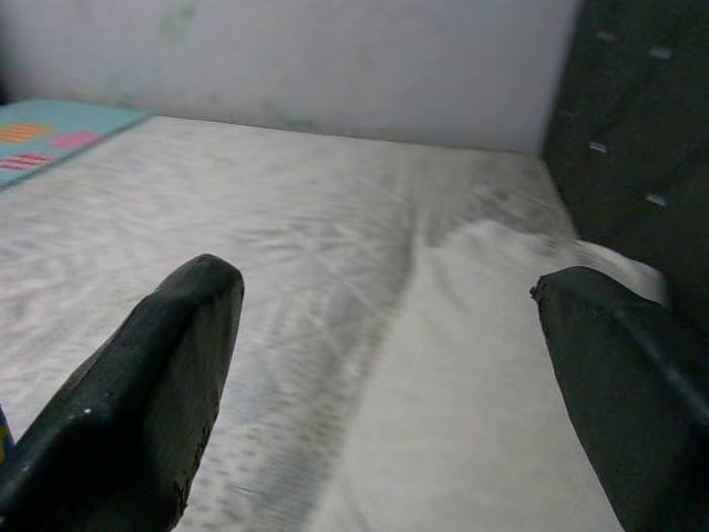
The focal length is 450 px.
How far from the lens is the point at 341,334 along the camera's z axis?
647 mm

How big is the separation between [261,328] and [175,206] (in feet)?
1.441

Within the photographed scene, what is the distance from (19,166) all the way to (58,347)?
2.380 ft

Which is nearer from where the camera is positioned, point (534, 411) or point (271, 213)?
point (534, 411)

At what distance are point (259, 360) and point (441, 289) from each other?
25.8 cm

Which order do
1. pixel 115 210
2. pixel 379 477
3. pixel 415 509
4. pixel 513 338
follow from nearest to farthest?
pixel 415 509, pixel 379 477, pixel 513 338, pixel 115 210

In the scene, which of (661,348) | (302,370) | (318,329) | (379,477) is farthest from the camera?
(318,329)

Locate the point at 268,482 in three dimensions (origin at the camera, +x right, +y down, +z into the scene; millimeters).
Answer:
(-90, 224, 461)

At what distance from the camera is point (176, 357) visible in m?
0.066

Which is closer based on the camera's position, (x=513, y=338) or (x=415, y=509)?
(x=415, y=509)

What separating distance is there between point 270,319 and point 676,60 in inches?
26.62

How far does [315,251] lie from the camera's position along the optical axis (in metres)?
0.823

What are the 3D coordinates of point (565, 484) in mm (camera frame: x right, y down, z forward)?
(140, 149, 304)

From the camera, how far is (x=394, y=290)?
0.736 m

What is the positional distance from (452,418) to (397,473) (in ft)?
0.200

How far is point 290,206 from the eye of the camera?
0.963 m

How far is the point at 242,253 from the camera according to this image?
31.72 inches

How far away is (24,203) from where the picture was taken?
3.079 feet

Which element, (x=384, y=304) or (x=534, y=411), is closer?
(x=534, y=411)

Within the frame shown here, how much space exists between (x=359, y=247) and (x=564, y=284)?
0.747 meters

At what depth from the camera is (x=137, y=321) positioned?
0.069 m

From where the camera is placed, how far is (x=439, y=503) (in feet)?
1.008

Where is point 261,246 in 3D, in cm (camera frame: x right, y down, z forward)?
(-17.5, -3.1, 83.0)
